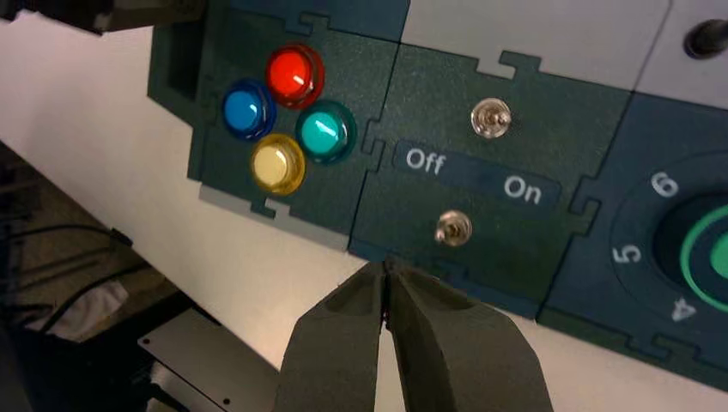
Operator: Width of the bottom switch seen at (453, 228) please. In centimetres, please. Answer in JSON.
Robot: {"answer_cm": 1.7}
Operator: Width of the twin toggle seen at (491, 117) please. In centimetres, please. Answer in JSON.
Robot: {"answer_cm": 1.7}
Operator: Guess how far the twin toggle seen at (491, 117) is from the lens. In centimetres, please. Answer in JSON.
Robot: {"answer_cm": 16.4}
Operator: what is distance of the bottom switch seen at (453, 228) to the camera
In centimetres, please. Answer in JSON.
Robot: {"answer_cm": 17.8}
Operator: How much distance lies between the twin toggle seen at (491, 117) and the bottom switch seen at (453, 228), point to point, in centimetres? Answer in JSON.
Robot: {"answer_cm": 5.5}
